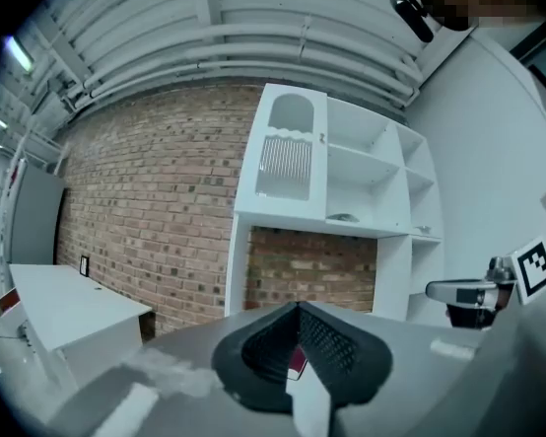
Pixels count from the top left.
| lens-to-spot at (x=312, y=290) distance (centimetres) | 71.6 |
| the spot at (x=254, y=251) range from camera (centimetres) | 75.7 |
| sensor-to-spot at (x=369, y=198) distance (centimetres) | 74.6 |
| the spot at (x=229, y=174) distance to camera (centimetres) | 84.5 |
